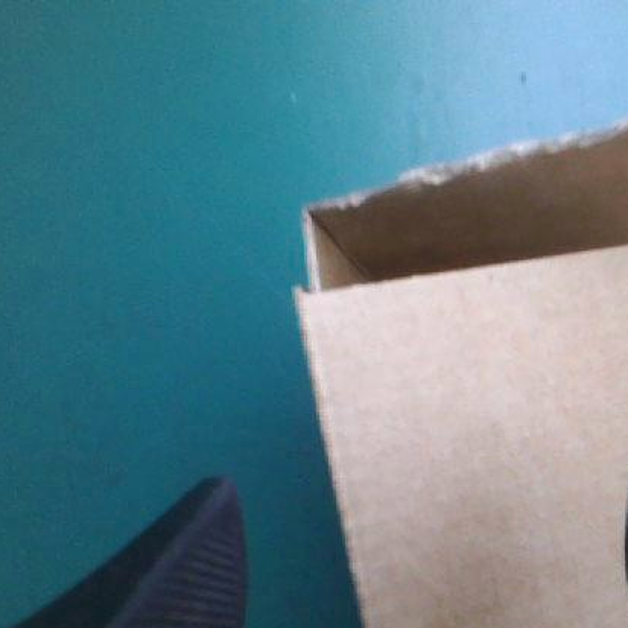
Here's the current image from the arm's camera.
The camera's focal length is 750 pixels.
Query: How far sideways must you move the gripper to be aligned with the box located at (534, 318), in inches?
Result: right 0.8 in
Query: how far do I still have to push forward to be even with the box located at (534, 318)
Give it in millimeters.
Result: 45 mm
